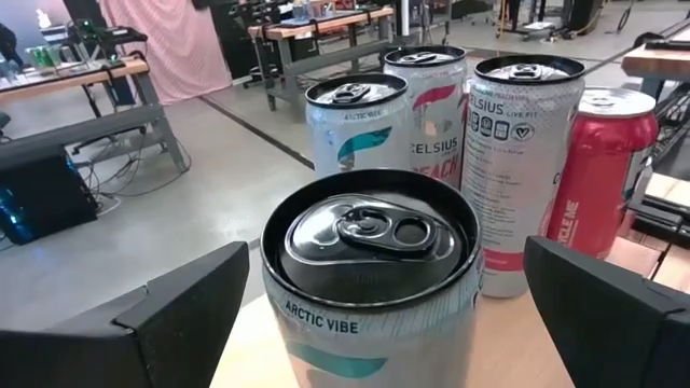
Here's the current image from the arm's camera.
To pass between the silver can at pixel (358, 108) and the red can at pixel (615, 127) without going around either, which side of the silver can at pixel (358, 108) should the fingers skim past, right or left? right
Looking through the camera, which side of the red can at pixel (615, 127) does the silver can at pixel (358, 108) sit on, right or left? left
